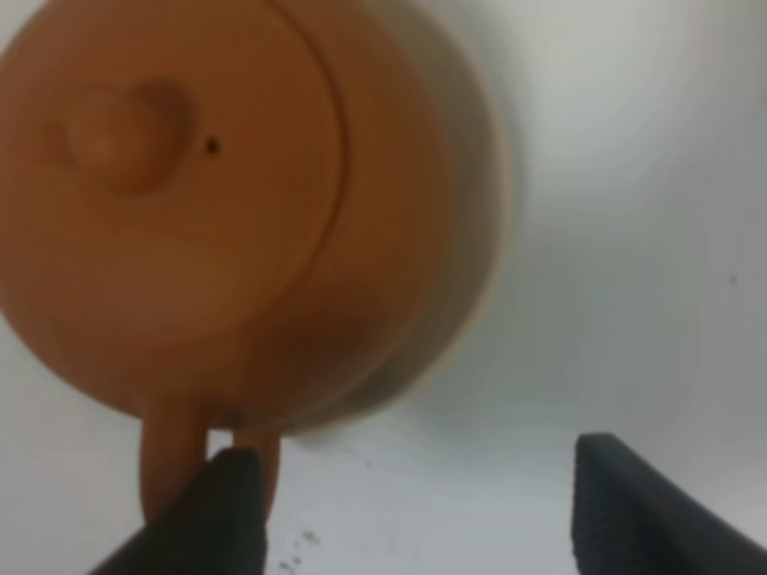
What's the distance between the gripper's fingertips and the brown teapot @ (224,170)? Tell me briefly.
The distance from the fingertips to the brown teapot @ (224,170) is 5.6 centimeters.
